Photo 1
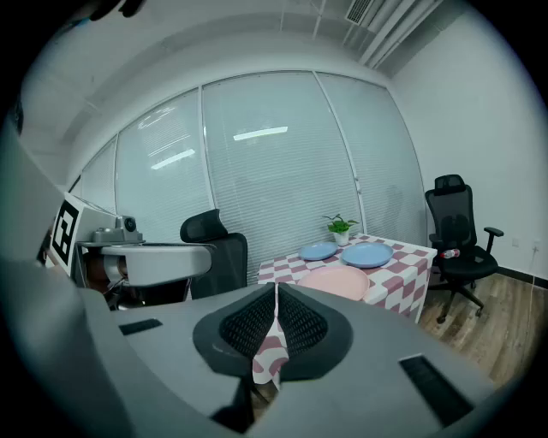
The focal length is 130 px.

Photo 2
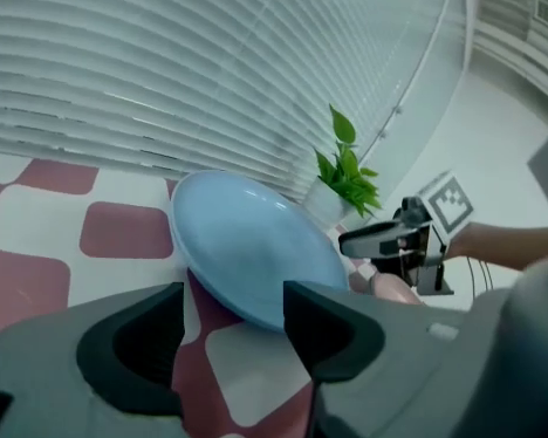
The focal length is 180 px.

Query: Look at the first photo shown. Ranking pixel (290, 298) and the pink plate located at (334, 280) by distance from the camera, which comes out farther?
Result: pink plate located at (334, 280)
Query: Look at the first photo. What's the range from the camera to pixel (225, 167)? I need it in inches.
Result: 34.1
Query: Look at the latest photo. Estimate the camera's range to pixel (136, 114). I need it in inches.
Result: 6.3
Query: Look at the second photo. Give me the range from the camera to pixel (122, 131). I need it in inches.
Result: 6.4
